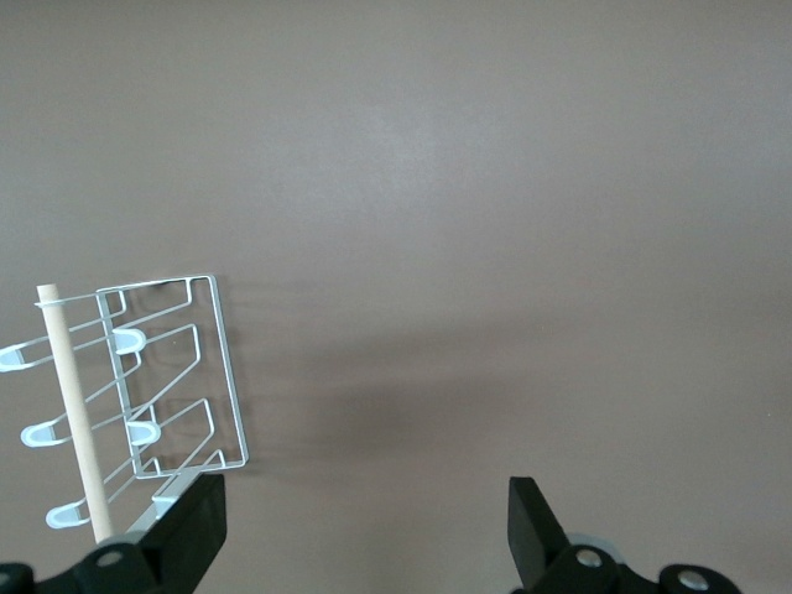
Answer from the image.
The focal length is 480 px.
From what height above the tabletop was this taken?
533 millimeters
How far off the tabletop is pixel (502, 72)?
0 millimeters
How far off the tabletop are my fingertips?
380 millimeters
